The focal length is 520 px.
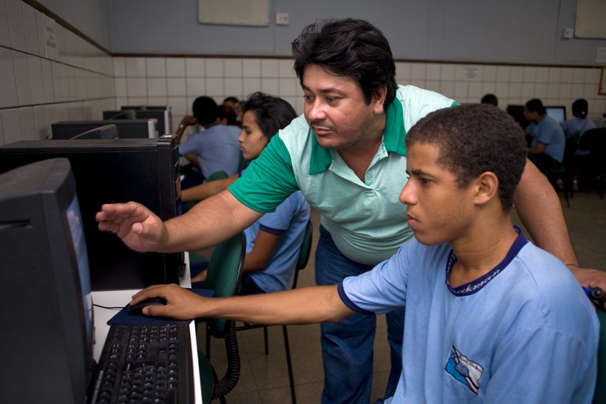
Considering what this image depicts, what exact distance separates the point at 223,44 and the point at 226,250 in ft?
13.1

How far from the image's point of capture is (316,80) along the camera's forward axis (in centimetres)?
126

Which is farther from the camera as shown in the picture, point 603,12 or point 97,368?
point 603,12

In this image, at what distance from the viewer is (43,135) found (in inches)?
77.1

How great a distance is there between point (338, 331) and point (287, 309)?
0.56 metres

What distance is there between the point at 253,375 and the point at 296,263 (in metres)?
0.58

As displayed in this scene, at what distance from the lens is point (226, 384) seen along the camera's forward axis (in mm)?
1470

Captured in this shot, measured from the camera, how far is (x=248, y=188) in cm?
141

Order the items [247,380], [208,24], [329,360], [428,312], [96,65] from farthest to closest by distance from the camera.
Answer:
[208,24], [96,65], [247,380], [329,360], [428,312]

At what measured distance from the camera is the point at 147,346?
92 cm

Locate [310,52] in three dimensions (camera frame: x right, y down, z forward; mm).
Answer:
(18, -360, 1257)

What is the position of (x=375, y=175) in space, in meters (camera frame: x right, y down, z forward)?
(0.20, -0.07, 1.41)

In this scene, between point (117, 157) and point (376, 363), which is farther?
point (376, 363)

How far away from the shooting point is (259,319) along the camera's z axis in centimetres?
116

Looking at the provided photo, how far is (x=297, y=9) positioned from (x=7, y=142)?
13.5ft

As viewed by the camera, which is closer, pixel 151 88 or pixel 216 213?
pixel 216 213

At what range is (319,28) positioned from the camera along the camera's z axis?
1.30 metres

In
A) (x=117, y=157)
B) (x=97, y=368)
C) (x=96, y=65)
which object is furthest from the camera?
(x=96, y=65)

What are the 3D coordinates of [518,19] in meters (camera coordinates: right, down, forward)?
(2.43, -2.05, 5.86)

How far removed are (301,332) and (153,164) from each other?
1.63 m

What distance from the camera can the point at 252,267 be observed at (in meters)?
1.85

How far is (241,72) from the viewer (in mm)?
5156

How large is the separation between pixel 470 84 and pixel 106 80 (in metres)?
3.86
